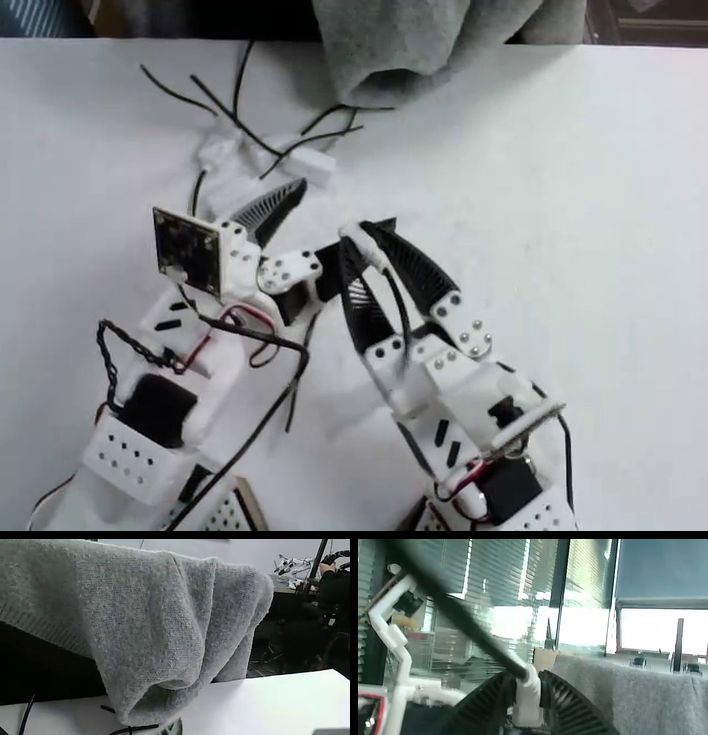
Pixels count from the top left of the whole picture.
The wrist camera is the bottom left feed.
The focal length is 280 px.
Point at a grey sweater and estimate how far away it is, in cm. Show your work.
Position in the image: (144, 616)
Opposite edges: (111, 703), (138, 549)
Apparent span = sqrt((138 - 111)**2 + (703 - 549)**2) = 156 px
Real span ~ 20.0 cm
Depth = focal length * real span / apparent span = 280 * 20.0 / 156 = 35.9 cm
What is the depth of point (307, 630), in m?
1.746
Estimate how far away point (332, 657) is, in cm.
168.2
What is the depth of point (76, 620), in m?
0.377
